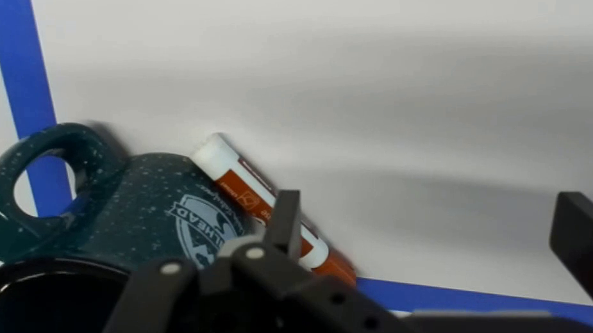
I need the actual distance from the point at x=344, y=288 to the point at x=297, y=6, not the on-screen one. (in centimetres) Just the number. 15.2
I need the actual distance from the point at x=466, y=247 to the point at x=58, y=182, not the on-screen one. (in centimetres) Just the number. 23.7
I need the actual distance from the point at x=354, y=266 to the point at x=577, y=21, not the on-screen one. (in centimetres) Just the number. 17.2
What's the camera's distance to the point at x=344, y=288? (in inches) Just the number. 3.8
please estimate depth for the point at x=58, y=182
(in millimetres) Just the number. 285
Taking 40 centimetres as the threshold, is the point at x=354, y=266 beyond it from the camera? No
